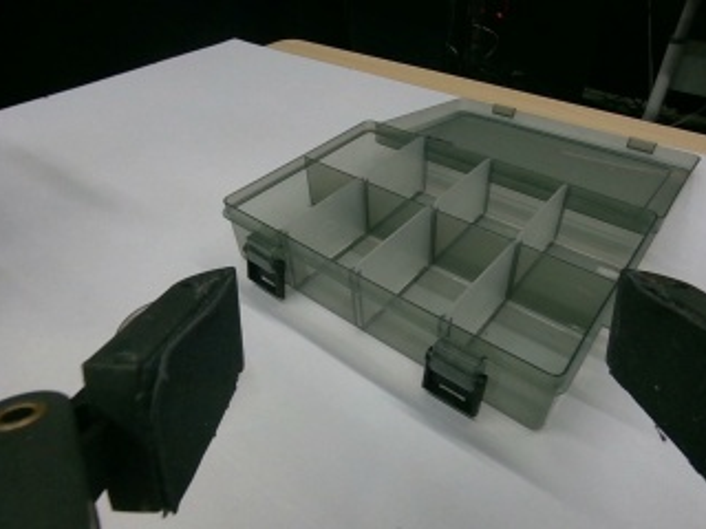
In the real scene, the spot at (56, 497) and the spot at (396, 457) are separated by 162 mm, point to point.
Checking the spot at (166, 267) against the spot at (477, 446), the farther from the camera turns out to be the spot at (166, 267).
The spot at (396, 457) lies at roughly 192 mm from the camera.
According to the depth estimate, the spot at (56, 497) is 47 mm from the camera.
